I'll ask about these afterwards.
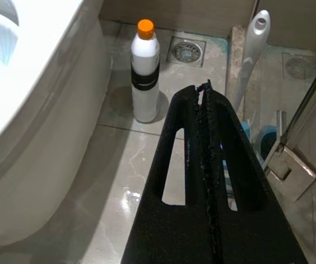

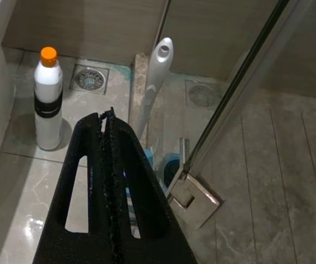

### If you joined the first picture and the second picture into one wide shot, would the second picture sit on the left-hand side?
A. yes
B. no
B.

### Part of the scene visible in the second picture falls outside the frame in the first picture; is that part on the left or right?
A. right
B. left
A.

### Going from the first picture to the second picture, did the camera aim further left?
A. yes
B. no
B.

